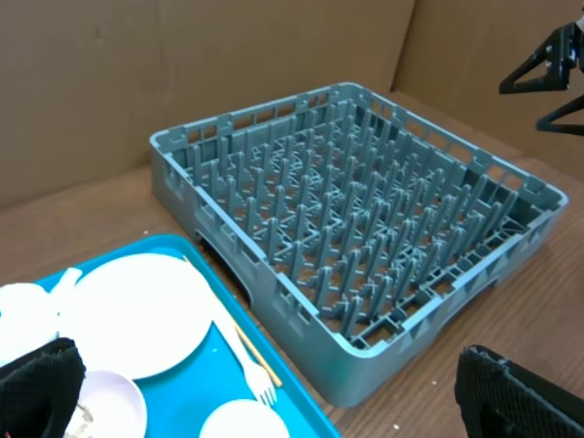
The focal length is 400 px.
### Which horizontal direction should the tray located at column 184, row 393 be moved so that it is in the centre of the image, not off to one side?
right

### Would a straight-line move of 10 in from the gripper's fingertips be too short to reach the white fork located at column 257, row 376?
yep

### If the goal is to widen the gap to the tray located at column 184, row 393, should the gripper travel up or down in the image?
up

